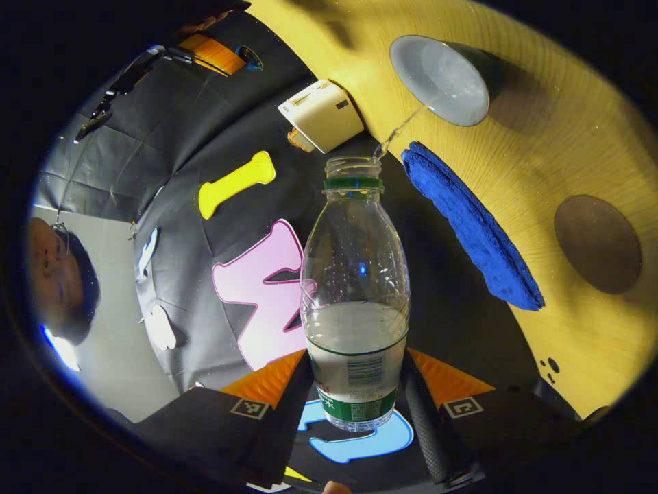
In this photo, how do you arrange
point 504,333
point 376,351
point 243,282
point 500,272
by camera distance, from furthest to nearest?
1. point 243,282
2. point 504,333
3. point 500,272
4. point 376,351

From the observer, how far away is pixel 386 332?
0.095 metres

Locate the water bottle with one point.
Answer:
(355, 287)

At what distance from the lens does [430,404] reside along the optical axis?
65 millimetres

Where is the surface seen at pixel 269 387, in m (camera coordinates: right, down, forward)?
(-0.032, 0.079, 0.086)

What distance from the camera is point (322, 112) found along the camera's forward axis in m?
0.396

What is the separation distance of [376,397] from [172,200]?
906 millimetres

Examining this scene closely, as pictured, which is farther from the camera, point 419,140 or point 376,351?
point 419,140

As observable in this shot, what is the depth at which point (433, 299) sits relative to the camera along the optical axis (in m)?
0.364

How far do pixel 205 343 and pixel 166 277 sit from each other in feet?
1.063

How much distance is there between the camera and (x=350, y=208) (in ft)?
0.326

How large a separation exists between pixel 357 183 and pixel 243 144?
642mm

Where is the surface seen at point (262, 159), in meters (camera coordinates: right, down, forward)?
(-0.191, -0.276, 0.550)

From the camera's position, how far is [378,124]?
0.389 metres

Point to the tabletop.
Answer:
(563,143)

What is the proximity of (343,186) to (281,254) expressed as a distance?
15.48 inches

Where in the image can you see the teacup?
(440, 78)

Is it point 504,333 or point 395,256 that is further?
point 504,333

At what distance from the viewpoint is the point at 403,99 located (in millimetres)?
210

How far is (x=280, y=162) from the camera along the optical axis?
0.534 meters
